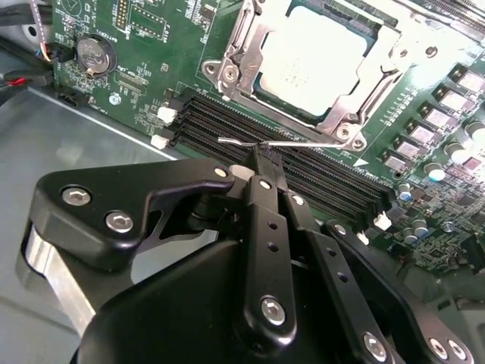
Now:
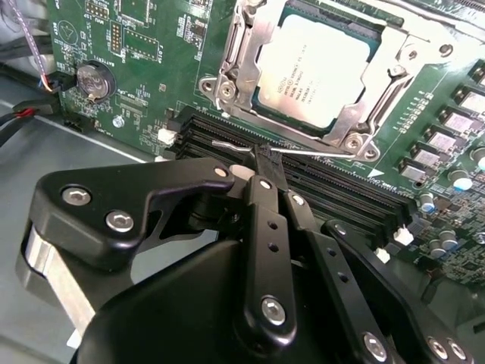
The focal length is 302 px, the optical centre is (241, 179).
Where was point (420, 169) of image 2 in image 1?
[401, 160]
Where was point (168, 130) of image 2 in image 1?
[169, 109]
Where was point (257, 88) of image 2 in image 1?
[259, 73]
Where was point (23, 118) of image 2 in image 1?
[15, 87]
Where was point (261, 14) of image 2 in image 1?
[269, 4]
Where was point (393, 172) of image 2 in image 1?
[377, 162]
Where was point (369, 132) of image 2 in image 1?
[359, 122]
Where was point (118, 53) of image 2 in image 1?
[123, 29]
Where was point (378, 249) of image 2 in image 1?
[358, 234]
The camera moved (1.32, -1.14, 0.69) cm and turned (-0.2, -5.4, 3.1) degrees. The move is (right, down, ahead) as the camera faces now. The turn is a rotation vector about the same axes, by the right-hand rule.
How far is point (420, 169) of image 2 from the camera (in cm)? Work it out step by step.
Match in image 1: (401, 160)
Lens distortion: small
Corrected for the turn = (401, 160) rotated by (0.2, 5.4, -3.1) degrees = (438, 148)
Parallax in y = 148 − 169 = -21 px
Pixels from centre = 148 − 179 = -31 px
Depth = (focal length × move down − pixels from centre × move ahead) ÷ parallax = (302 × (-1.14) − (-31) × 0.69) ÷ (-21) = (-344.28 − (-21.39)) ÷ (-21) = -322.89 ÷ (-21) = 15.4 cm
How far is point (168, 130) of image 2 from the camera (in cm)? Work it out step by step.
Match in image 1: (169, 109)
Lens distortion: small
Corrected for the turn = (169, 109) rotated by (0.2, 5.4, -3.1) degrees = (195, 112)
Parallax in x = 195 − 168 = 27 px
Pixels from centre = 195 − 241 = -46 px
Depth = (focal length × move right − pixels from centre × move ahead) ÷ parallax = (302 × 1.32 − (-46) × 0.69) ÷ 27 = (398.64 − (-31.74)) ÷ 27 = 430.38 ÷ 27 = 15.9 cm
